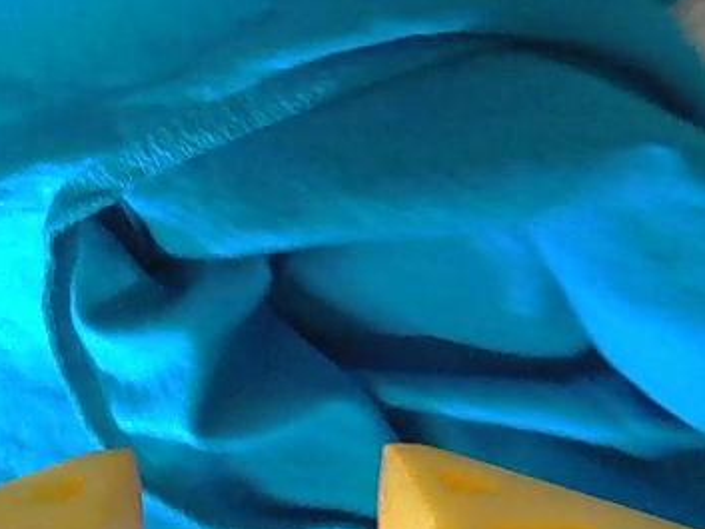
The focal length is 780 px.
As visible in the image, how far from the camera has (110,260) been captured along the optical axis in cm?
13.2

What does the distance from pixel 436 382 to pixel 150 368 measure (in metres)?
0.055

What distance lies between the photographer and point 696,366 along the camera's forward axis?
0.421 ft

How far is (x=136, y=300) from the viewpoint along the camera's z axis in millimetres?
132

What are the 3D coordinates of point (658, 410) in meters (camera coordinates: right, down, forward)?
(0.053, 0.025, 0.146)

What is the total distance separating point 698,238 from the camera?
118 millimetres

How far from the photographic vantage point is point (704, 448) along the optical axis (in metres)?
0.151

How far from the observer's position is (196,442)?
137mm

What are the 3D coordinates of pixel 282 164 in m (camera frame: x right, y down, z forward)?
(-0.011, -0.015, 0.119)

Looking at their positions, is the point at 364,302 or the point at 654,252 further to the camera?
the point at 364,302

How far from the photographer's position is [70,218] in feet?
0.409

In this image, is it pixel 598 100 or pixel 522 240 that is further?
pixel 522 240

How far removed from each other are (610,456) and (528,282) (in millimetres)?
39

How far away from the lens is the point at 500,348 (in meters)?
0.153

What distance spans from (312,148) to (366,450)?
0.212 ft

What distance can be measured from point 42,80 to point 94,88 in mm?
14

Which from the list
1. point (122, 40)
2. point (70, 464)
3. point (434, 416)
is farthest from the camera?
point (434, 416)

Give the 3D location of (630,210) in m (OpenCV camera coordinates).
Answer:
(0.039, -0.008, 0.117)

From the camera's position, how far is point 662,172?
0.368 ft

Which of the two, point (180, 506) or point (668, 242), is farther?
point (180, 506)

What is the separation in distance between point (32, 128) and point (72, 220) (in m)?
0.026

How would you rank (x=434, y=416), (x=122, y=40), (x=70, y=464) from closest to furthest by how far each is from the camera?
(x=70, y=464) → (x=122, y=40) → (x=434, y=416)

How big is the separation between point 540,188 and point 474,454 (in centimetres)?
6.7
